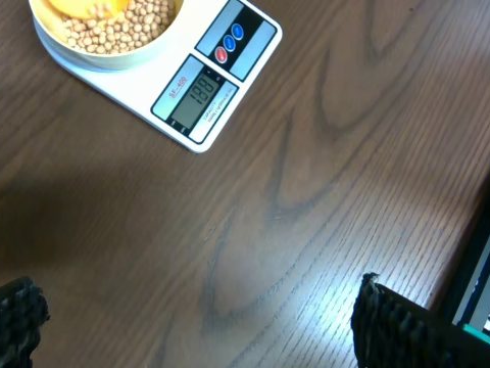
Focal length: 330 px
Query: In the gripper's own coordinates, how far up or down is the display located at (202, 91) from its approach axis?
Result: Up: 1.5 centimetres
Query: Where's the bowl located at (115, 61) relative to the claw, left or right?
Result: Left
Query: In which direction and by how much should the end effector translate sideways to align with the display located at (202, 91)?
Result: Right: 0.1 centimetres
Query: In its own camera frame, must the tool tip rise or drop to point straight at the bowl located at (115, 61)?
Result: Up
